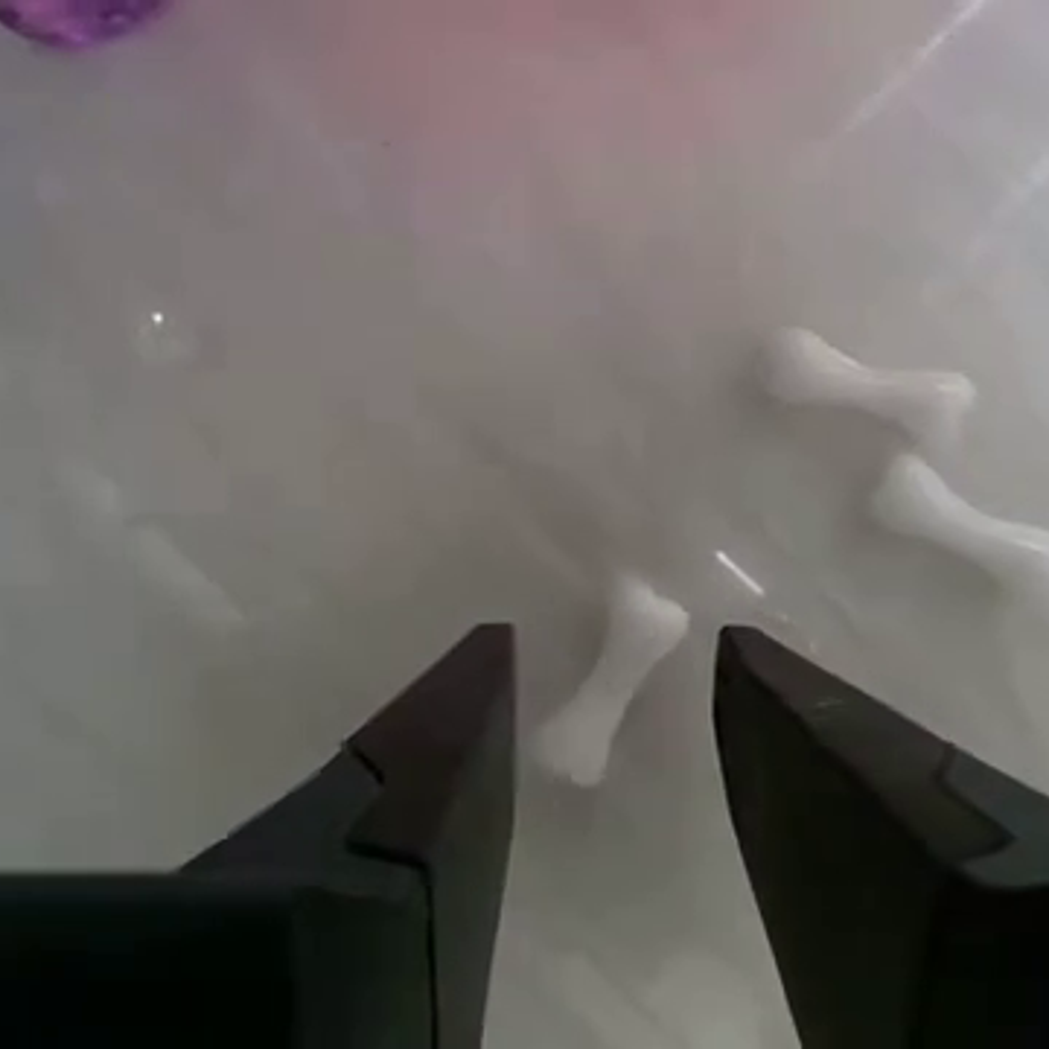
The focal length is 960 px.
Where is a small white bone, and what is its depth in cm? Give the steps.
Pixel: (648, 622)
Opposite edges: (563, 776), (656, 594)
Apparent size = √((656 - 563)² + (776 - 594)²) = 204 px
Physical size ≈ 2.5 cm
Depth = focal length × physical size / apparent size = 960 × 2.5 / 204 = 11.8 cm
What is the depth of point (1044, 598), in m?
0.120
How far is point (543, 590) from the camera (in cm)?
12.0
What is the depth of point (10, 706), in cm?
11.9
